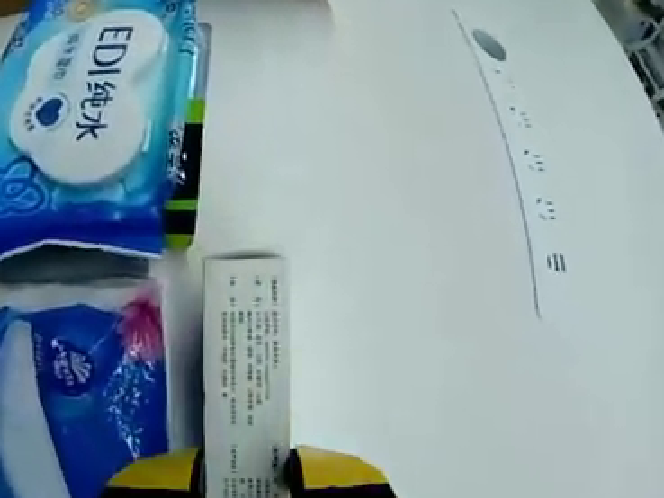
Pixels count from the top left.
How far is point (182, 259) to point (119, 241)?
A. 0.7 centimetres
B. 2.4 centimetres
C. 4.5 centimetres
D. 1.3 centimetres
C

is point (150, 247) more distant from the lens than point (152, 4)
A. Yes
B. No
B

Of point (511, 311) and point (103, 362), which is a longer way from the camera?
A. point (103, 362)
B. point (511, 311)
B

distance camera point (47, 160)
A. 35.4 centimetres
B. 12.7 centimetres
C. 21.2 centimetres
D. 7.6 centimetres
B

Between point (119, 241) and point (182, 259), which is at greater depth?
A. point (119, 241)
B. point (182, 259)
B

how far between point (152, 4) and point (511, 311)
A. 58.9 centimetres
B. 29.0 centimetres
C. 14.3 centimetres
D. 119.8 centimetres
B

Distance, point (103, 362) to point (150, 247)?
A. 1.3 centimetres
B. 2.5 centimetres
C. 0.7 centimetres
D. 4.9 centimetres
D

